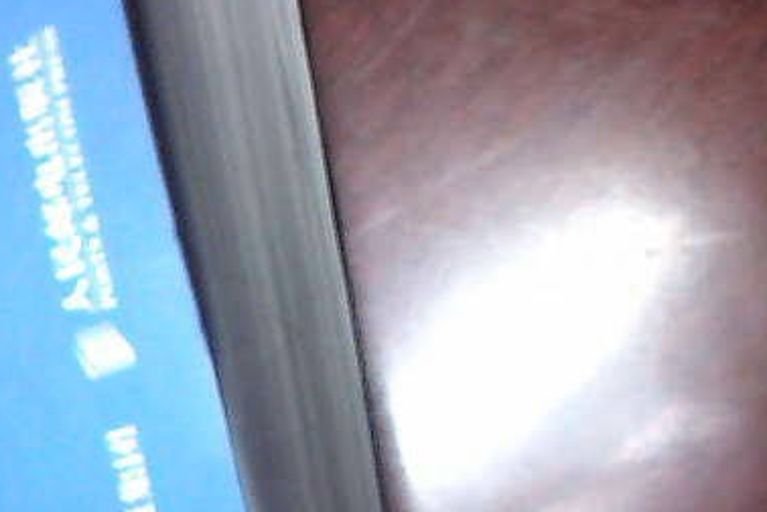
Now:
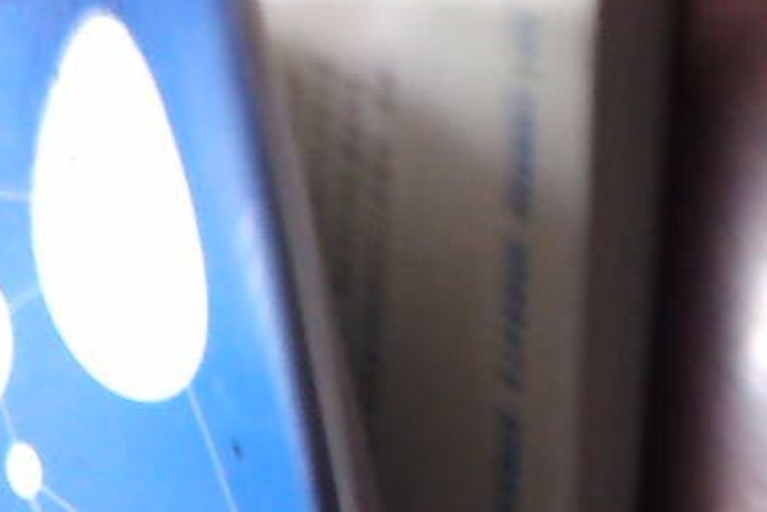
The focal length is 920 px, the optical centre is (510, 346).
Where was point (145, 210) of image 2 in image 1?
out of view
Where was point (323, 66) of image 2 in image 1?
out of view
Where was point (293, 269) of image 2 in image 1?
out of view
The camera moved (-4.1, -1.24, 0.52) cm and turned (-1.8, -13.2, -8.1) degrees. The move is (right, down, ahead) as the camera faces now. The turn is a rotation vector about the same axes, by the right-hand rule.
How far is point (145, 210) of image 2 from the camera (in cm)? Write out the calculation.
In image 1: out of view, so can't triangulate
Depth ≈ 11.6 cm
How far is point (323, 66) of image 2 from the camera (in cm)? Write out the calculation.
In image 1: out of view, so can't triangulate
Depth ≈ 14.1 cm
